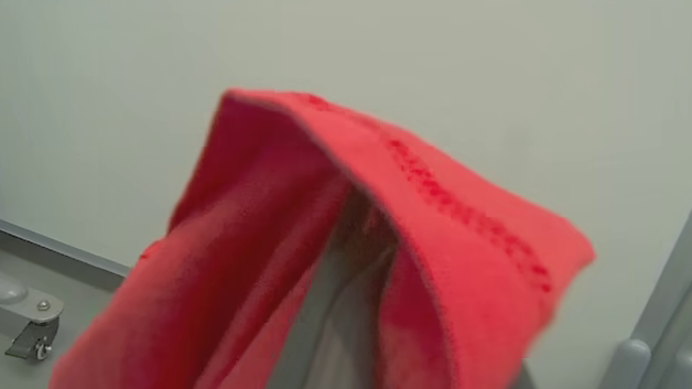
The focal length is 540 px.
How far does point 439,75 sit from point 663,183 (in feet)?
0.978

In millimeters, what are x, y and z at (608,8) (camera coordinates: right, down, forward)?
(290, -206, 565)

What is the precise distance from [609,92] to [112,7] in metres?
0.659

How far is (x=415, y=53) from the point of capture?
64.7 cm

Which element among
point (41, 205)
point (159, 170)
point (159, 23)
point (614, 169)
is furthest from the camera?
point (41, 205)

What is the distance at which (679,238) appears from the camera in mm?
638

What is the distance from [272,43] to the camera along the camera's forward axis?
0.698 metres

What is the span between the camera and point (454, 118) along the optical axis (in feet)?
2.178

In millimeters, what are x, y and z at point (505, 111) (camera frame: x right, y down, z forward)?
(194, -102, 642)

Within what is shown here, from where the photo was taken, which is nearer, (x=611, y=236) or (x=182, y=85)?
(x=611, y=236)

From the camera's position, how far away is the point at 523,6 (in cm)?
59.0

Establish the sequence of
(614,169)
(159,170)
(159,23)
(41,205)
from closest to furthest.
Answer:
(614,169) → (159,23) → (159,170) → (41,205)

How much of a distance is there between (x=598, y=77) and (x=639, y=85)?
0.150ft

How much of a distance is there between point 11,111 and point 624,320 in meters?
0.956

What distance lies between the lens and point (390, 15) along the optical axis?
639mm

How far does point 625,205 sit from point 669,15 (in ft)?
0.742

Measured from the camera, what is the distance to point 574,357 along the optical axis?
2.414 feet

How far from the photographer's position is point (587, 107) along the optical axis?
2.011 feet

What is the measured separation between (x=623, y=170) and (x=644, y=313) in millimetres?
201

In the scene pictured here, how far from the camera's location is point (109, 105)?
2.663 ft

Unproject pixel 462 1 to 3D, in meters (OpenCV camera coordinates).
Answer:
(0.135, -0.225, 0.607)

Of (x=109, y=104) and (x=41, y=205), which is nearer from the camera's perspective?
(x=109, y=104)
